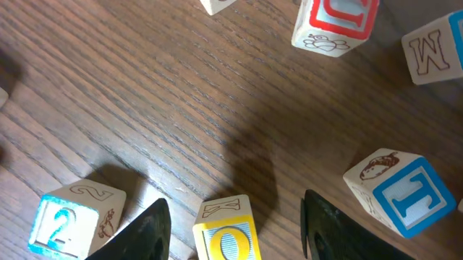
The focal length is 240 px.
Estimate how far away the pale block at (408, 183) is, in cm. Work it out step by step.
Actual size: about 3.9 cm
Endpoints: (368, 212), (432, 168)
Apparent size = sqrt((432 - 368)^2 + (212 - 168)^2) = 78 px
Distance = focal length * actual size / apparent size = 240 * 3.9 / 78 = 12.0 cm
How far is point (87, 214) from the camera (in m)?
0.113
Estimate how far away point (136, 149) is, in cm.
14.2
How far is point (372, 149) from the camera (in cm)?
14.0
